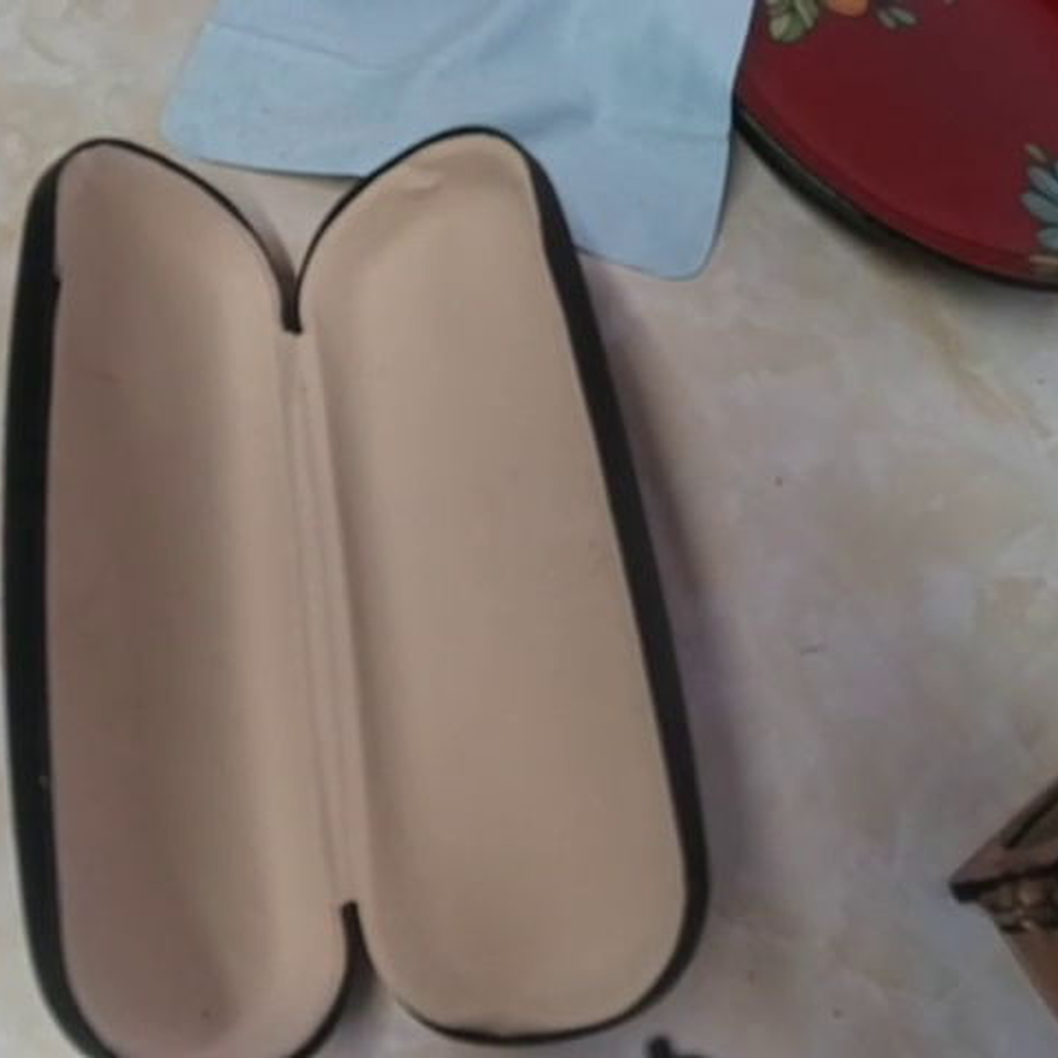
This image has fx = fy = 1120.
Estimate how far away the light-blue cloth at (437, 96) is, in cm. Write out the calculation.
True size ≈ 12.9 cm
Edge pixels: (189, 59), (727, 141)
Apparent size = √((727 − 189)² + (141 − 59)²) = 544 px
Depth = focal length × true size / apparent size = 1120 × 12.9 / 544 = 26.6 cm
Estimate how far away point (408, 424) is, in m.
0.22
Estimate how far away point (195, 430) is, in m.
0.21
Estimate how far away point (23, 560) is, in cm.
15.7
